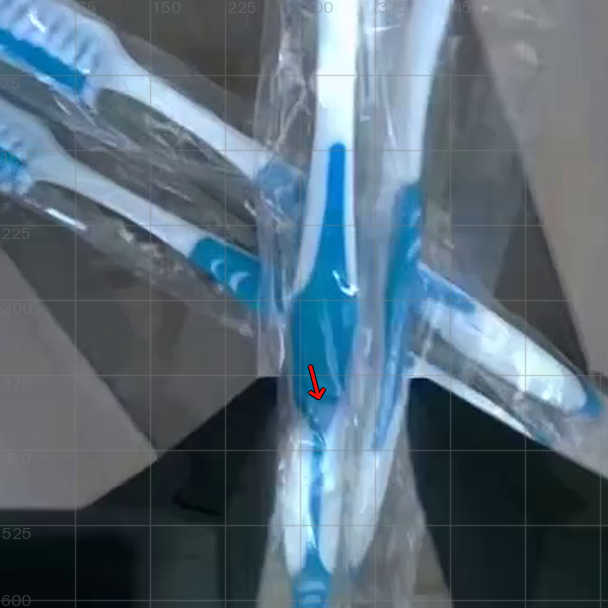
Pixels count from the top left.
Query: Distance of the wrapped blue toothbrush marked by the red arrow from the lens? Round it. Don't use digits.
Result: Ten centimetres
